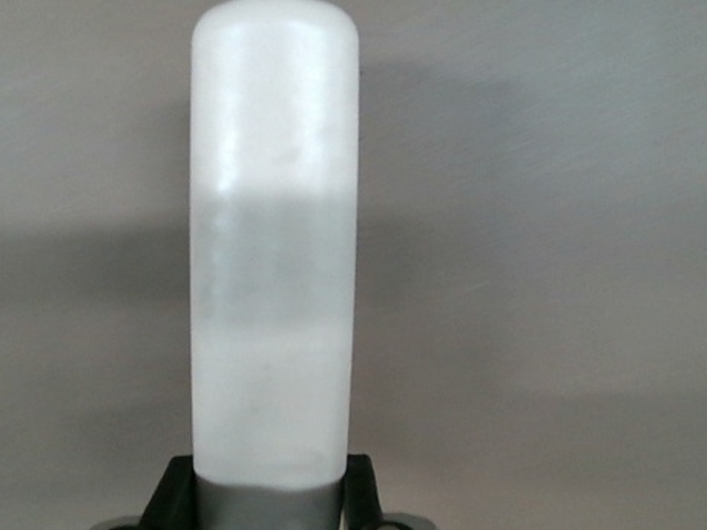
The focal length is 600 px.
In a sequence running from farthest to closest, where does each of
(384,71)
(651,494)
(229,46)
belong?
(651,494) → (384,71) → (229,46)

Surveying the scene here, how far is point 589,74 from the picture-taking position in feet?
0.632

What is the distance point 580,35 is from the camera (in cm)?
19.1

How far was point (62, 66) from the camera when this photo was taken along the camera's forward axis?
197mm

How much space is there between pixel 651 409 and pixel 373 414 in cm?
9.5

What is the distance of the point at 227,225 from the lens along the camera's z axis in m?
0.122

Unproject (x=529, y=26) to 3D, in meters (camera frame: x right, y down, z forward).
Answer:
(0.055, -0.075, 0.191)

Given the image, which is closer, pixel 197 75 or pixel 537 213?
pixel 197 75

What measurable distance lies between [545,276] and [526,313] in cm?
1.4

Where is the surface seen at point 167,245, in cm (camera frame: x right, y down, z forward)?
(-6.6, -0.7, 20.6)

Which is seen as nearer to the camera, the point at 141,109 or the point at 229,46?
the point at 229,46

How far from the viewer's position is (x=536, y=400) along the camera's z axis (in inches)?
8.32

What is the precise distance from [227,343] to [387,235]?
0.091 m

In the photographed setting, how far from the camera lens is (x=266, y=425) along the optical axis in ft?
0.417

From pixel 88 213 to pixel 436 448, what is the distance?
0.494ft

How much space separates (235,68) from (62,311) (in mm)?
139

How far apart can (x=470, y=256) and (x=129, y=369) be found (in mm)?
130

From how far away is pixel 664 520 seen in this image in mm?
217

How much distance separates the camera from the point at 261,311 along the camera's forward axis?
4.87 inches

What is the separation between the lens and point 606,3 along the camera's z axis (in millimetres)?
189

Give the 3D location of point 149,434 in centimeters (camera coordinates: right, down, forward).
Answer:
(-7.7, 6.4, 21.8)

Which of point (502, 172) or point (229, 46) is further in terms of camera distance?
point (502, 172)

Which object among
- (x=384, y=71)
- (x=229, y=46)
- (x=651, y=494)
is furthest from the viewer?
(x=651, y=494)
